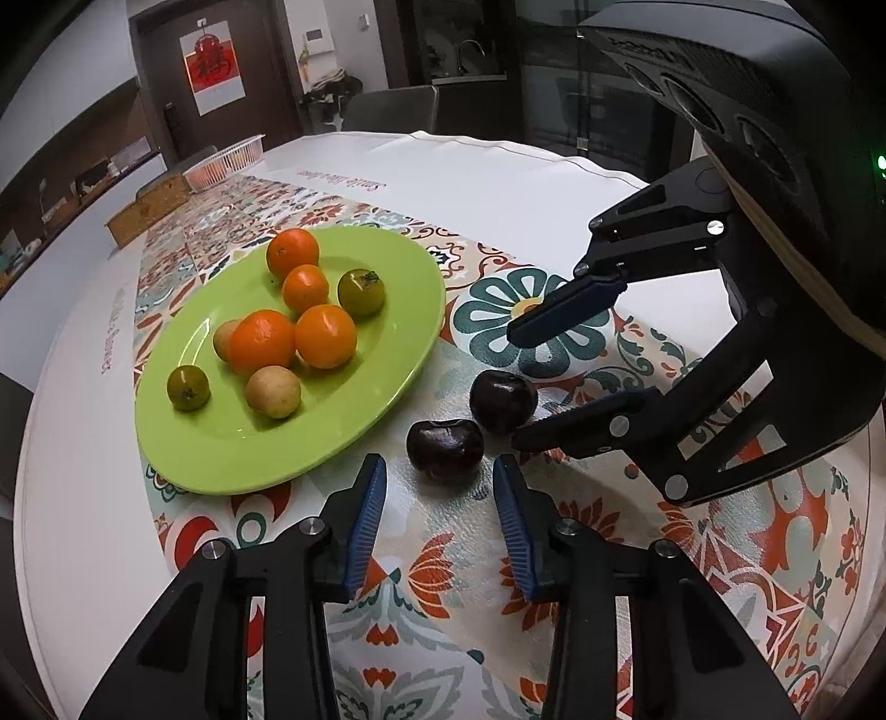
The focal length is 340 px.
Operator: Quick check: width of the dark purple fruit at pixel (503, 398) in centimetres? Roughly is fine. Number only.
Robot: 3
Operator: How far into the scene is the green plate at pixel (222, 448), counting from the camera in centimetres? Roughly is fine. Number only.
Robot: 14
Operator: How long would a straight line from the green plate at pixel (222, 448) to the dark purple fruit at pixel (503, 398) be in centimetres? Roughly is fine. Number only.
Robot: 13
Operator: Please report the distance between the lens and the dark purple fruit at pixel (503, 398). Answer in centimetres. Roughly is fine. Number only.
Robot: 13
